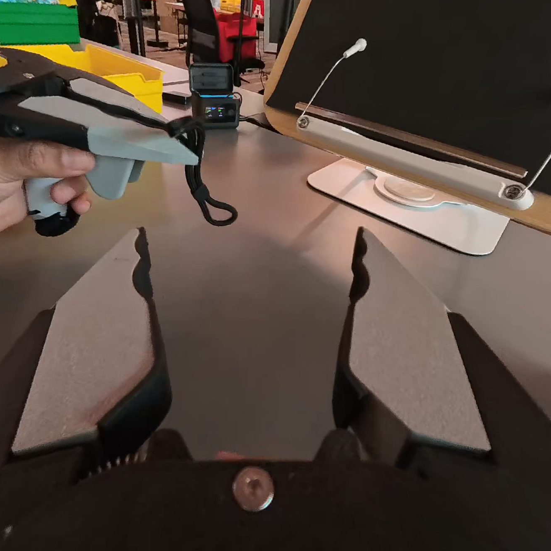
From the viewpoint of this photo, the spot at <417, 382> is 0.07m away.
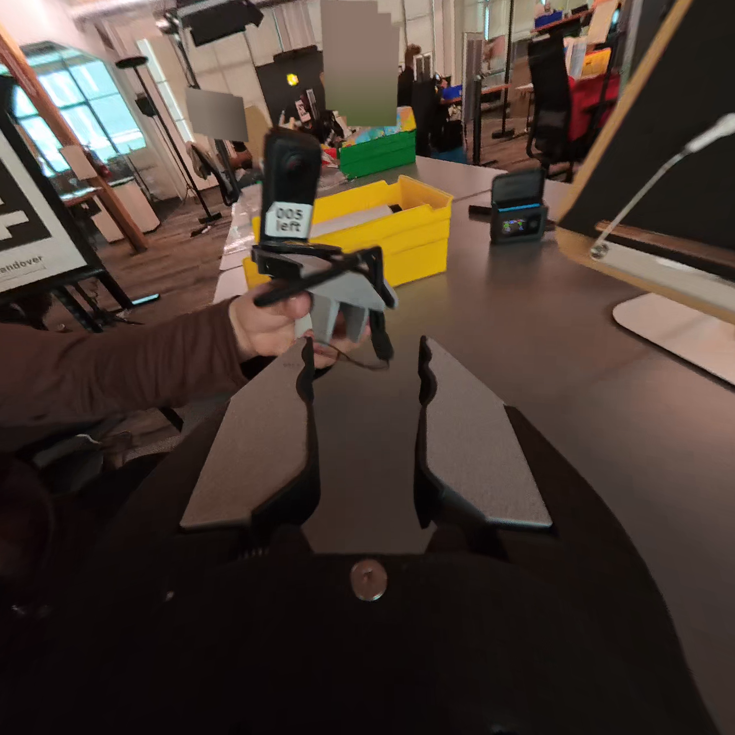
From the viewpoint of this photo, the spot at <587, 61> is 2.29m away.
